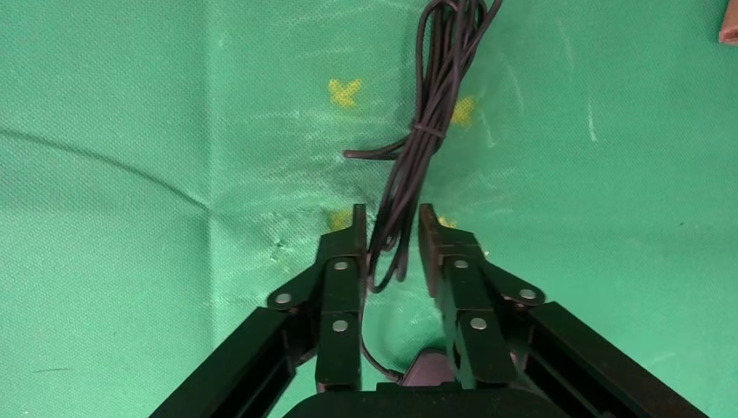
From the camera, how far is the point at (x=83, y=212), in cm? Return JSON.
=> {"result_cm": 14.4}
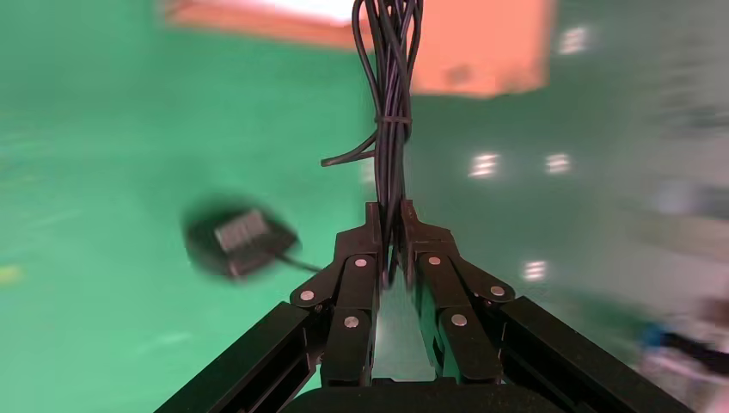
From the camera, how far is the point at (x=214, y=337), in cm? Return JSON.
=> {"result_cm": 33.4}
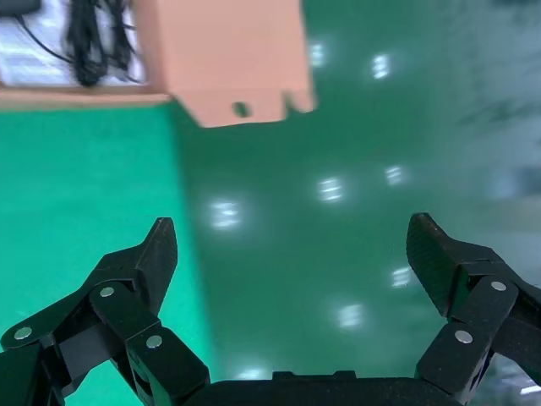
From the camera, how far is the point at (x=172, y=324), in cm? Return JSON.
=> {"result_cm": 43.7}
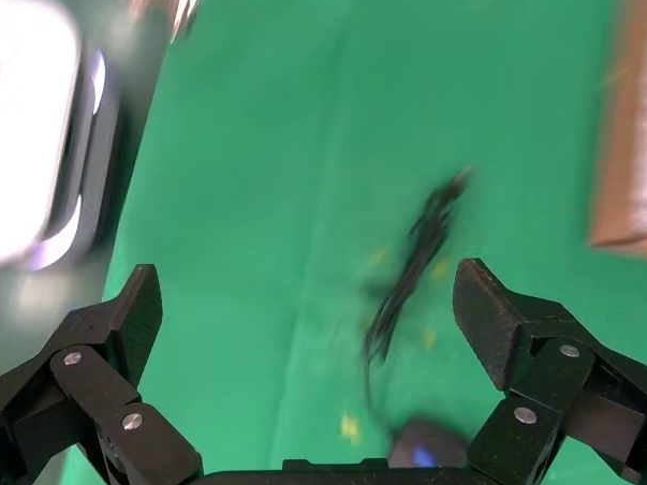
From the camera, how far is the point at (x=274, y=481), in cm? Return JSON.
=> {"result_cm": 6.6}
